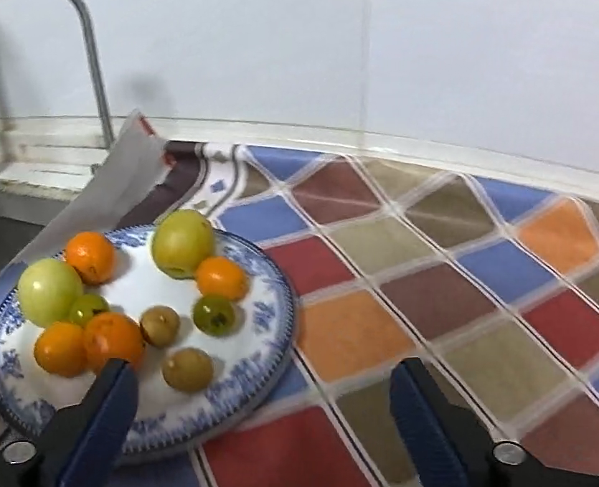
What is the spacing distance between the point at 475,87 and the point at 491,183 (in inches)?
3.44

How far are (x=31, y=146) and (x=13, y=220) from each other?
142mm

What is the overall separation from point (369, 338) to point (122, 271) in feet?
0.65

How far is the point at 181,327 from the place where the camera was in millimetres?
286

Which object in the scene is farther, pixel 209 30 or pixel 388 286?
pixel 209 30

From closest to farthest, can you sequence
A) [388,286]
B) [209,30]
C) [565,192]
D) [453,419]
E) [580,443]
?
[453,419] → [580,443] → [388,286] → [565,192] → [209,30]

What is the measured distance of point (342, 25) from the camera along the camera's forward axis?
36.0cm

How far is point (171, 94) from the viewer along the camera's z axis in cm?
44.5

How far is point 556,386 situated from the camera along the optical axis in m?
0.24

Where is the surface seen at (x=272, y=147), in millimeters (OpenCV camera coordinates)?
(-26, -94, 425)

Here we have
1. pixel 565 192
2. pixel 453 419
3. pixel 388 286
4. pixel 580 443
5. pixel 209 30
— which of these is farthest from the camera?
pixel 209 30

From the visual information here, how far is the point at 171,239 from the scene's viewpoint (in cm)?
30.4

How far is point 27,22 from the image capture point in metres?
0.43

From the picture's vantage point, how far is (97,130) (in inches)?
19.30

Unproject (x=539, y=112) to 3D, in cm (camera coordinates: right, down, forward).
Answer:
(22.0, -11.8, 34.9)

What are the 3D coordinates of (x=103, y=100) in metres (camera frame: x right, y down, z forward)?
(-0.177, -0.131, 0.362)

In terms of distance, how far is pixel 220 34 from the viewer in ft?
1.29

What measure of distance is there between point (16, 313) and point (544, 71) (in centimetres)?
47.8

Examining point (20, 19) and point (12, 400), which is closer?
point (12, 400)

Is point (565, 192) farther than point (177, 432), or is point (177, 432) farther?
point (565, 192)

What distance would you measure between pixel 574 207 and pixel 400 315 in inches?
8.12

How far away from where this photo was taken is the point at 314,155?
1.349 ft

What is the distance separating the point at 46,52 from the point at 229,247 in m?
0.37
